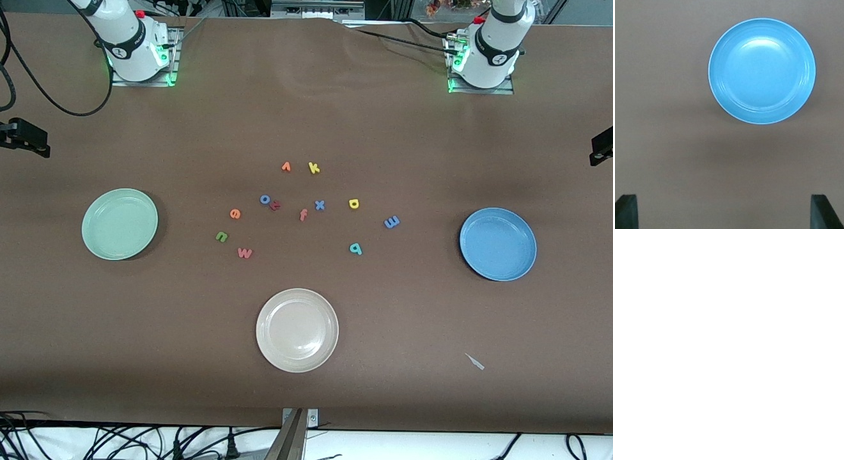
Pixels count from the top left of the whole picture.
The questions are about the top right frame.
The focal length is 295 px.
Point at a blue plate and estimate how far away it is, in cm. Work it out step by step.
Location: (762, 71)
Edges: (707, 71), (815, 71)
Span in pixels = 815 - 707 = 108 px
Real span ~ 19.7 cm
Depth = focal length * real span / span in pixels = 295 * 19.7 / 108 = 53.8 cm
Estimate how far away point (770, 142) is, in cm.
58.7
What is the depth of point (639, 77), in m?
0.569
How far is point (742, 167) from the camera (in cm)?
59.6
